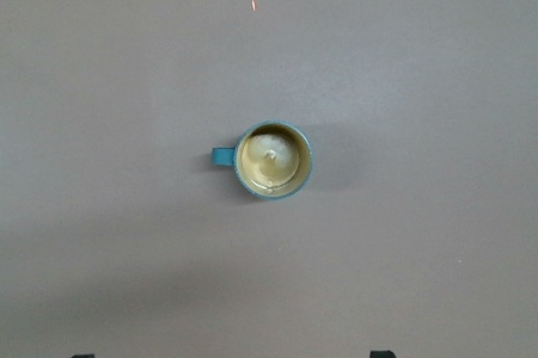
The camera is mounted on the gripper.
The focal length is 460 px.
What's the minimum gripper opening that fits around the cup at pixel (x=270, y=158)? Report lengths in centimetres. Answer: 9.0
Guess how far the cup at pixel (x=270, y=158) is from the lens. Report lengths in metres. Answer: 0.573
